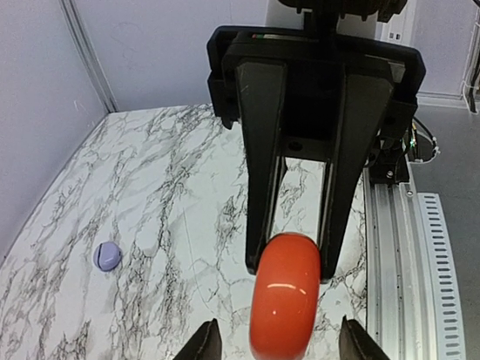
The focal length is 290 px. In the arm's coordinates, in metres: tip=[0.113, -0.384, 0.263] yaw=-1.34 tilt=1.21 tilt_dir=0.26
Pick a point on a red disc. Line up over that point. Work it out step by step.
Red disc: pixel (287, 275)
Where the gripper would land: (279, 335)
Offset right in the picture: about 0.005 m
Offset up in the picture: about 0.009 m
Picture right, in the arm's axes = (cos(yaw), sin(yaw)) = (cos(-1.34), sin(-1.34)) = (0.229, -0.973)
Picture up, in the arm's axes = (-sin(yaw), cos(yaw)) = (0.973, 0.229)
Move = offset right * picture right + offset up * picture up = 0.005 * (0.229, -0.973) + 0.009 * (0.973, 0.229) = (0.010, -0.003) m
Target = tip + move = (0.113, -0.384) + (0.010, -0.003) = (0.123, -0.387) m
Distance to move = sqrt(0.010^2 + (-0.003)^2) = 0.010 m
Already lined up (within 0.02 m)? 0.010 < 0.02, so yes
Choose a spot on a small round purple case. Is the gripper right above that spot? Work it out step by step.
Small round purple case: pixel (108, 252)
Where the gripper would land: (279, 335)
Offset right in the picture: about -0.295 m
Offset up in the picture: about 0.180 m
Picture right, in the arm's axes = (cos(yaw), sin(yaw)) = (cos(-1.34), sin(-1.34)) = (0.229, -0.973)
Picture up, in the arm's axes = (-sin(yaw), cos(yaw)) = (0.973, 0.229)
Move = offset right * picture right + offset up * picture up = -0.295 * (0.229, -0.973) + 0.180 * (0.973, 0.229) = (0.108, 0.328) m
Target = tip + move = (0.113, -0.384) + (0.108, 0.328) = (0.221, -0.056) m
Distance to move = sqrt(0.108^2 + 0.328^2) = 0.345 m
Lined up (within 0.02 m)? 0.345 >= 0.02, so no
